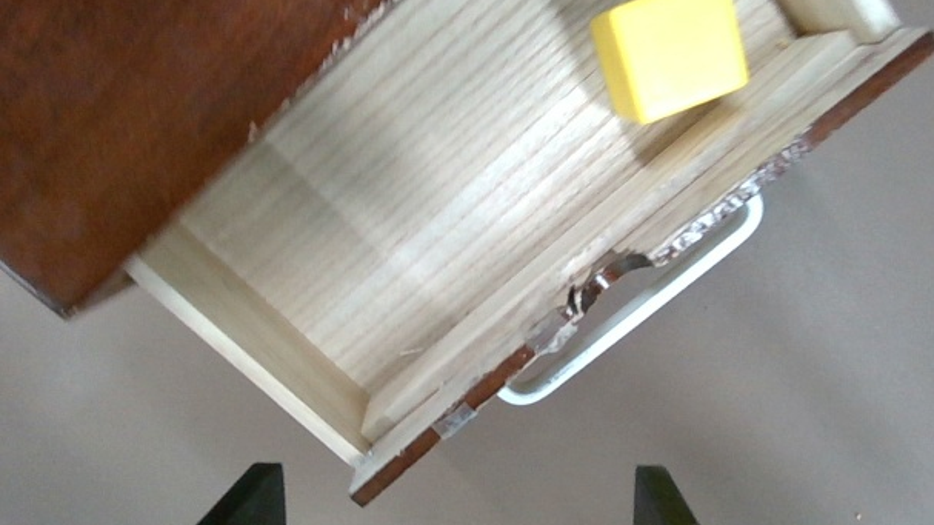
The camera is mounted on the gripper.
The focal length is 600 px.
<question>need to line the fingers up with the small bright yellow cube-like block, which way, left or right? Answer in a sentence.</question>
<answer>Compared with the jaws, the small bright yellow cube-like block is off to the right.</answer>
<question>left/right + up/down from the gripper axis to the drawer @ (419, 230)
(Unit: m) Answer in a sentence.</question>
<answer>To line the gripper up with the drawer @ (419, 230) in its own frame, it should move 0.031 meters left and 0.070 meters up.</answer>
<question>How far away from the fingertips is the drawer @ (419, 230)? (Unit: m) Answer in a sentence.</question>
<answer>The straight-line distance between the gripper tips and the drawer is 0.178 meters.</answer>
